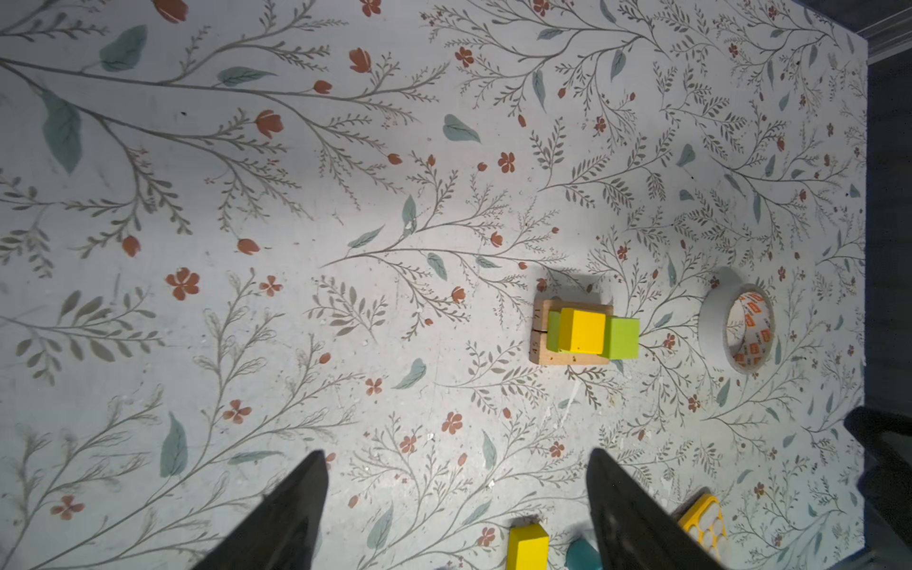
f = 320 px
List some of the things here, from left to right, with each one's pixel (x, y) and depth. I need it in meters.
wooden block: [539, 354]; 0.262 m
wooden block: [542, 307]; 0.264 m
green block: [553, 327]; 0.255 m
yellow block: [581, 331]; 0.238 m
green block: [622, 337]; 0.251 m
yellow plastic grid: [689, 522]; 0.329 m
white tape roll: [736, 331]; 0.373 m

